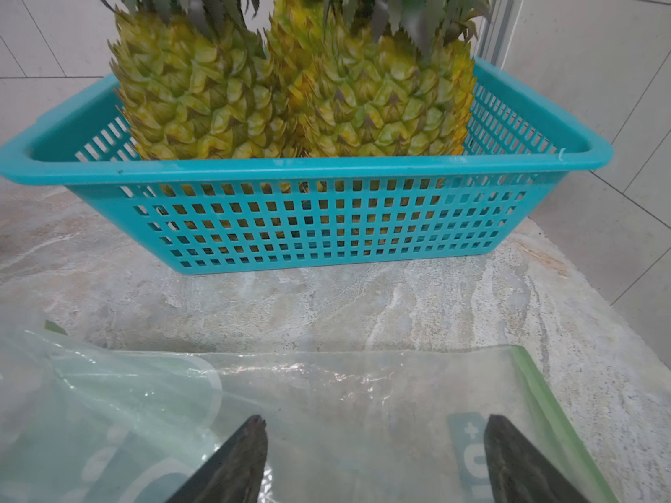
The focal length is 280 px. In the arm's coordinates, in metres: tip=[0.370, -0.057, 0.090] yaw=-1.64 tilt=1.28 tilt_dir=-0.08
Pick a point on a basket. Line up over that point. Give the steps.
Basket: at (310, 218)
Spot straight below the gripper: (371, 483)
Gap right in the picture ≈ -0.046 m
Gap up in the picture ≈ 0.132 m
Picture right, in the arm's axes = (cos(yaw), sin(yaw)) = (cos(-1.64), sin(-1.64)) = (-0.069, -0.998)
Picture up, in the arm's axes = (-sin(yaw), cos(yaw)) = (0.998, -0.069)
Move = gap right * picture right + gap up * picture up = -0.046 * (-0.069, -0.998) + 0.132 * (0.998, -0.069) = (0.135, 0.037) m
New position = tip + move = (0.370, -0.057) + (0.135, 0.037) = (0.505, -0.020) m
Distance to move = sqrt(0.135^2 + 0.037^2) = 0.140 m
Lined up to begin with (within 0.02 m)? 0.140 >= 0.02, so no
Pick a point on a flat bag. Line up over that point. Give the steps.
Flat bag: at (355, 382)
Spot straight below the gripper: (371, 483)
Gap right in the picture ≈ -0.011 m
Gap up in the picture ≈ 0.050 m
Picture right, in the arm's axes = (cos(yaw), sin(yaw)) = (cos(-1.64), sin(-1.64)) = (-0.069, -0.998)
Picture up, in the arm's axes = (-sin(yaw), cos(yaw)) = (0.998, -0.069)
Move = gap right * picture right + gap up * picture up = -0.011 * (-0.069, -0.998) + 0.050 * (0.998, -0.069) = (0.051, 0.008) m
New position = tip + move = (0.370, -0.057) + (0.051, 0.008) = (0.421, -0.049) m
Distance to move = sqrt(0.051^2 + 0.008^2) = 0.052 m
Lined up to begin with (within 0.02 m)? 0.052 >= 0.02, so no
